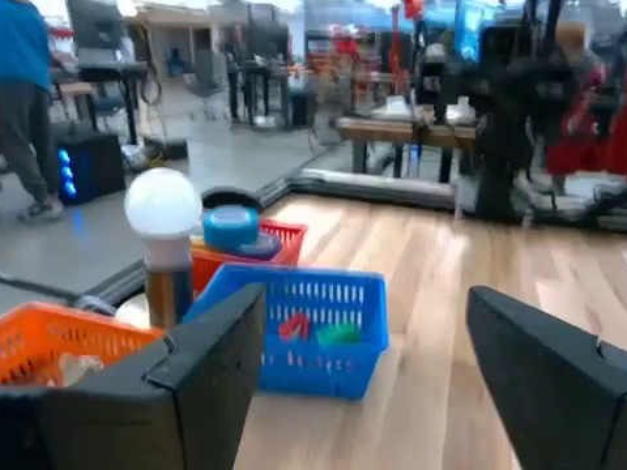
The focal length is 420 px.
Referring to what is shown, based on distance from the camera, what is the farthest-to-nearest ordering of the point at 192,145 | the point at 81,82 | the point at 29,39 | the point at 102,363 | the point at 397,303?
1. the point at 192,145
2. the point at 81,82
3. the point at 29,39
4. the point at 397,303
5. the point at 102,363

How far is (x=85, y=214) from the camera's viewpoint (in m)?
3.116

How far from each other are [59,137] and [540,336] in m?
3.570

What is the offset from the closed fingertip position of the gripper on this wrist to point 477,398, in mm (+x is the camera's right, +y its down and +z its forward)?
(113, 108, 214)

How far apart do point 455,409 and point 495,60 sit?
1.422 feet

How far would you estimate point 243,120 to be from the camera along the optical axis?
4720mm

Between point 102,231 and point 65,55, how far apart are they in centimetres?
152.3

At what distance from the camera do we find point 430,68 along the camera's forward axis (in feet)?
1.808

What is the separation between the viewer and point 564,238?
62.8 centimetres

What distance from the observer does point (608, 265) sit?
0.541 meters

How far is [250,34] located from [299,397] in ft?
15.122

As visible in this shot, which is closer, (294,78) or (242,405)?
(242,405)

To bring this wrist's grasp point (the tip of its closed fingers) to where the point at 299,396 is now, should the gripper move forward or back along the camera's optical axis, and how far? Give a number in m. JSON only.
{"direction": "forward", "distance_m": 0.218}

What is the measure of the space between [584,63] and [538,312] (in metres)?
0.521

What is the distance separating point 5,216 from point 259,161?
6.429 ft

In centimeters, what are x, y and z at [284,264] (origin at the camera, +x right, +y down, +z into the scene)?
(-3.1, 3.1, 45.3)

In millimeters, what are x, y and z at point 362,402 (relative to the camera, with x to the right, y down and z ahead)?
(38, 128, 319)

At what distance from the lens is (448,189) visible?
0.792 m

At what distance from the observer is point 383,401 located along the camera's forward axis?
1.052ft

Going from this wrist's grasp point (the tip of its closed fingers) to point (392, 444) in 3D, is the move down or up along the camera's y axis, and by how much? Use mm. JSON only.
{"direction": "down", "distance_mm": 123}

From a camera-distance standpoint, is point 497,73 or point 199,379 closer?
point 199,379

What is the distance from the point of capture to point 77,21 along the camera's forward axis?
10.834 feet

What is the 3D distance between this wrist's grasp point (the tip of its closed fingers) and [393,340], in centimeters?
30.1

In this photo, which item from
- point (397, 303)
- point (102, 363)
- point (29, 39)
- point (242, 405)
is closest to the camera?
point (242, 405)

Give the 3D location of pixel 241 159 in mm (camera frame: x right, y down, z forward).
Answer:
(-665, -694, 3962)

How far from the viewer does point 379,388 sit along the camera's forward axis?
0.334 m

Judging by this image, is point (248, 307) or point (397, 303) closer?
point (248, 307)
